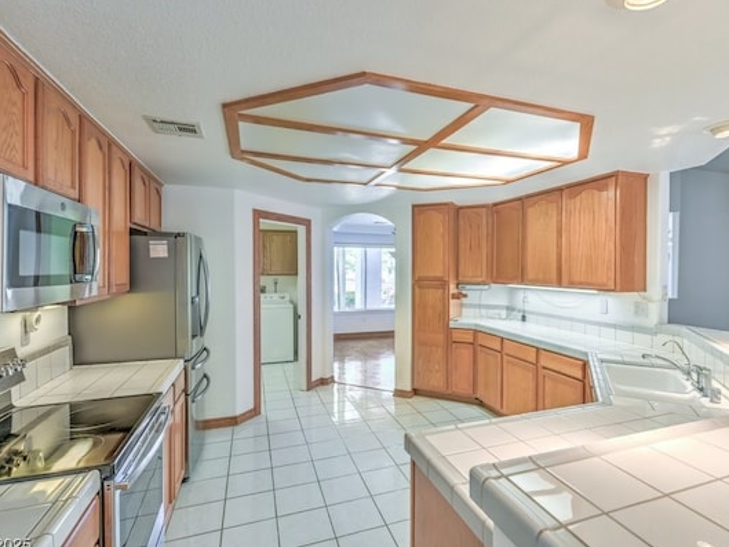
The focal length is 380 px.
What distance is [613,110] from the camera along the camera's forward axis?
1.69 m

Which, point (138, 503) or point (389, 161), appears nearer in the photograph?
point (138, 503)

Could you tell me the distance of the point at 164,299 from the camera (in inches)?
105

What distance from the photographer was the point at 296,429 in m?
3.55

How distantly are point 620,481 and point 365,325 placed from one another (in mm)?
7338

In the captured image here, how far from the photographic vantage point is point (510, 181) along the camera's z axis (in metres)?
3.20

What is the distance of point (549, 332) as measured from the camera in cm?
345

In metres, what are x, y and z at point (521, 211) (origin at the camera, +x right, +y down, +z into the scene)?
(1.56, -0.61, 3.61)

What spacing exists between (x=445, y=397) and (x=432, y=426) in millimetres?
733

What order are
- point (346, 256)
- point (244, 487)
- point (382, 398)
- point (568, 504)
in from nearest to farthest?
point (568, 504), point (244, 487), point (382, 398), point (346, 256)

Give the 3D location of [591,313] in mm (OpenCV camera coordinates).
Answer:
(2077, 363, 3298)

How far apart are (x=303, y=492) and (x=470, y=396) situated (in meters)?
2.15

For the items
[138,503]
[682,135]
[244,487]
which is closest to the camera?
[138,503]

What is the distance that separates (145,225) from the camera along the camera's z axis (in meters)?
3.00

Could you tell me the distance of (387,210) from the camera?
4398mm

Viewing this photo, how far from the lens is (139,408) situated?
181 centimetres

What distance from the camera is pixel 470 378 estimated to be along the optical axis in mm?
4017

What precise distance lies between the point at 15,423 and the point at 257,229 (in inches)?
96.3

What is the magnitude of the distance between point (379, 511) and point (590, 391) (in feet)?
5.46

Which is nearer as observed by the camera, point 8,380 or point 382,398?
point 8,380

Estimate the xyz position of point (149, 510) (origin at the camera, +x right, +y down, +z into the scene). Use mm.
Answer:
(-898, 1000, 1703)

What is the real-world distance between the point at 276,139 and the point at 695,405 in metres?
2.57

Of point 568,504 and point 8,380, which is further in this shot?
point 8,380
